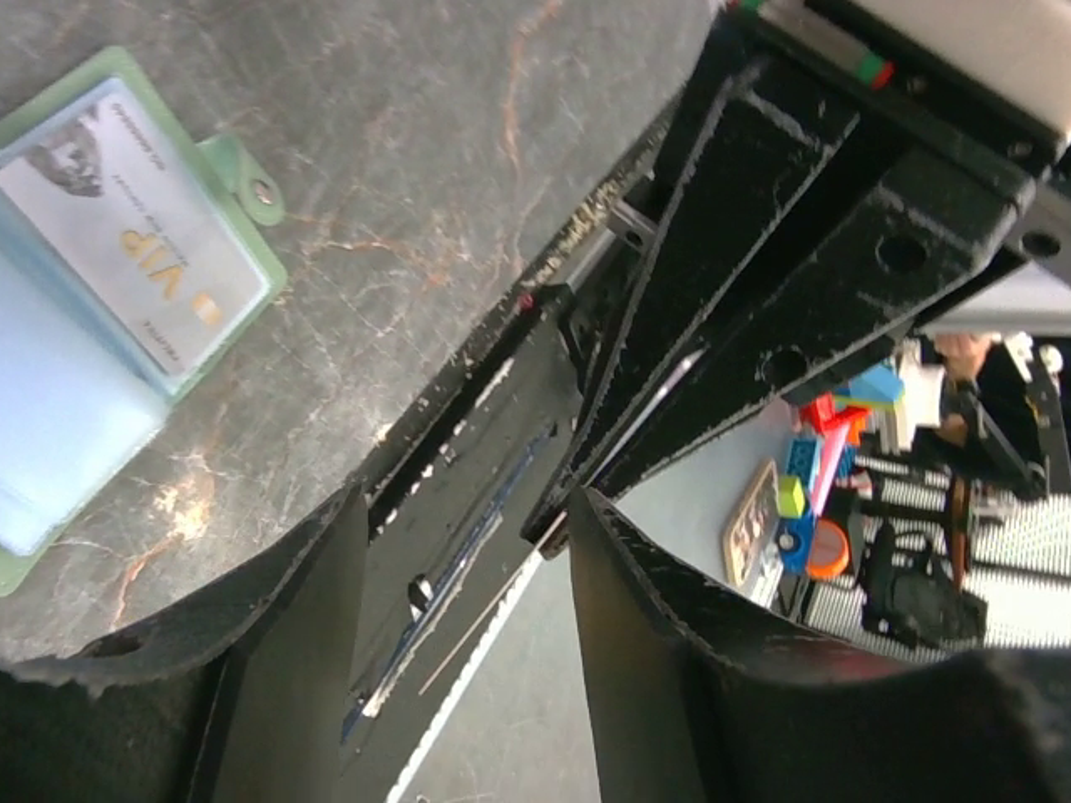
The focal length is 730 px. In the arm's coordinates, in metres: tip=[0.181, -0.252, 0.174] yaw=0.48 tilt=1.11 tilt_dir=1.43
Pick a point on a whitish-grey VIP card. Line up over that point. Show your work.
Whitish-grey VIP card: at (101, 184)
Spot straight below the gripper: (123, 441)
Offset right in the picture ~ -0.006 m
Offset up in the picture ~ 0.086 m
Picture right, in the arm's axes = (cos(yaw), sin(yaw)) = (cos(0.48), sin(0.48)) = (0.887, 0.462)
Picture up, in the arm's axes = (-sin(yaw), cos(yaw)) = (-0.462, 0.887)
Move = offset right * picture right + offset up * picture up = -0.006 * (0.887, 0.462) + 0.086 * (-0.462, 0.887) = (-0.045, 0.074) m
Goal = tip + move = (0.181, -0.252) + (-0.045, 0.074) = (0.136, -0.178) m
Length of the move = sqrt((-0.045)**2 + 0.074**2) = 0.087 m
Lined up before the move (within 0.02 m)? 0.087 >= 0.02, so no
